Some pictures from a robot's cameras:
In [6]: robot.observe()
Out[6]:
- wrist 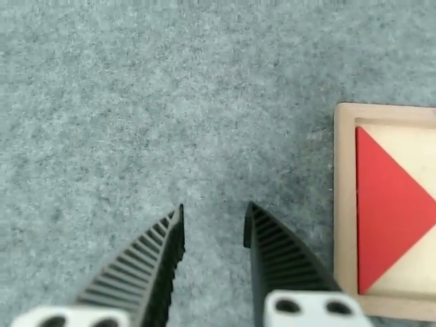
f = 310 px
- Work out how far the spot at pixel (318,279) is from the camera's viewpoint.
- Roughly 0.086 m
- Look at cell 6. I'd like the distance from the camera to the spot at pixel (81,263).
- Roughly 0.173 m
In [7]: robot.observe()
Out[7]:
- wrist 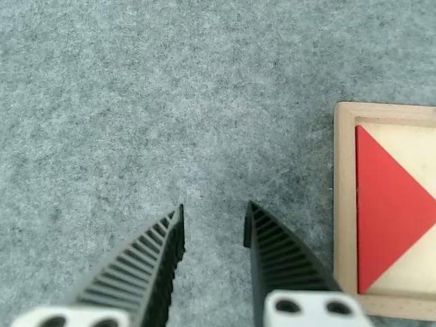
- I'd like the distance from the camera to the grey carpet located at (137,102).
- Roughly 0.184 m
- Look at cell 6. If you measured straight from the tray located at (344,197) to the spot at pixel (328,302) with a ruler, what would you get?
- Roughly 0.099 m
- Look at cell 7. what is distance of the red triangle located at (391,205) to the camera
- Roughly 0.157 m
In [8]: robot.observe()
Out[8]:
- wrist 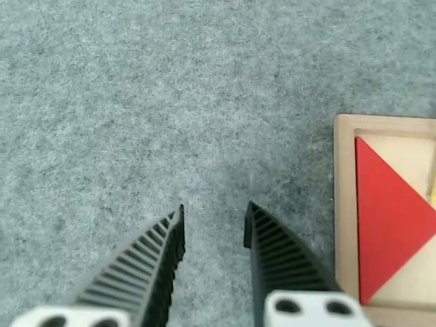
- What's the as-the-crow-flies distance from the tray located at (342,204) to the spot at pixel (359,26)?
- Roughly 0.109 m
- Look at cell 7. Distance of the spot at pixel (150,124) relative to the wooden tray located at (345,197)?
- Roughly 0.116 m
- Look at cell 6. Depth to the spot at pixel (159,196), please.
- Roughly 0.175 m
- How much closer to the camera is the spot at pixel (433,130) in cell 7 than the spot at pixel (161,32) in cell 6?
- 0.027 m
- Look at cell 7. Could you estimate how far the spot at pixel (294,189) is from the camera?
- Roughly 0.168 m
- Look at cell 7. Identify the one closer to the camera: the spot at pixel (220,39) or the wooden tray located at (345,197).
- The wooden tray located at (345,197)
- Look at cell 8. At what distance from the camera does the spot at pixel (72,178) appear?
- Roughly 0.185 m
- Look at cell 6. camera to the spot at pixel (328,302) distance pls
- Roughly 0.073 m
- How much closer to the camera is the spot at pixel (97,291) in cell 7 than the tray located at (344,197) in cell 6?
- 0.080 m
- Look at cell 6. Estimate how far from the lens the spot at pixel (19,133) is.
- Roughly 0.189 m
